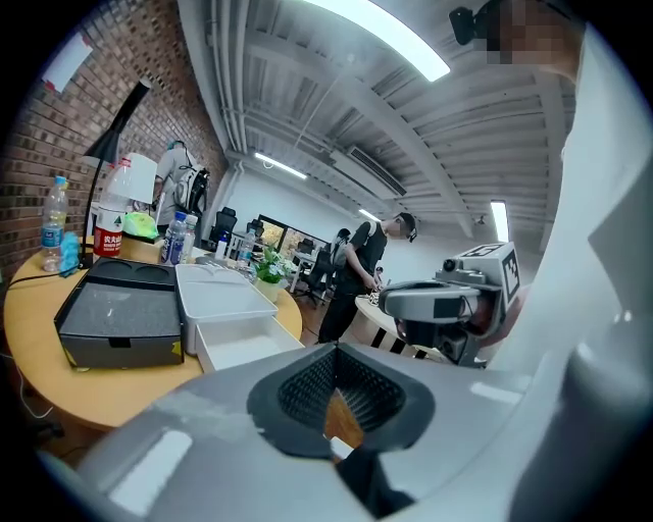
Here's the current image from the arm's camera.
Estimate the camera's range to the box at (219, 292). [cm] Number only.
31.1

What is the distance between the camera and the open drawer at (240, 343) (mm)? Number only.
278

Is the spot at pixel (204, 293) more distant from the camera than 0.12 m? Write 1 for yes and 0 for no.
1

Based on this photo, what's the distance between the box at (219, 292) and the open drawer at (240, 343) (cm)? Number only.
12.6

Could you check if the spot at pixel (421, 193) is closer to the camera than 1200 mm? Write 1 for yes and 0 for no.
0

